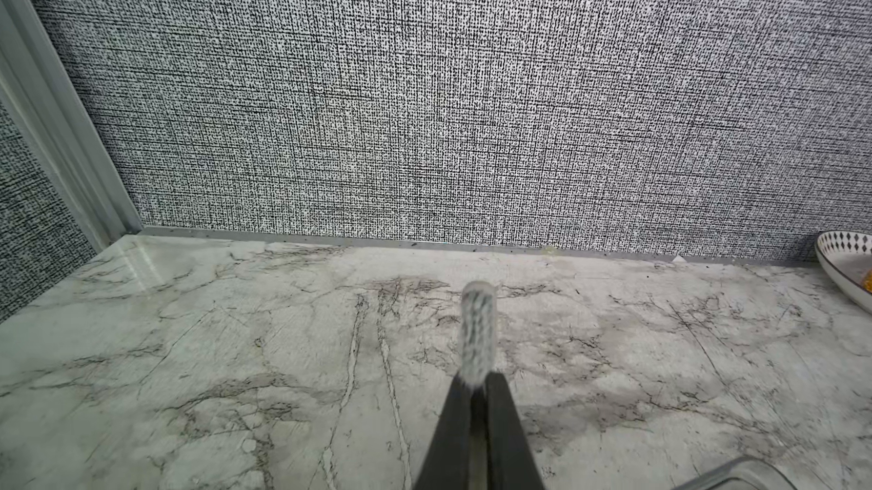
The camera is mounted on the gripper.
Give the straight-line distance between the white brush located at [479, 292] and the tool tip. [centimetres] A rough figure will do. 3 cm.
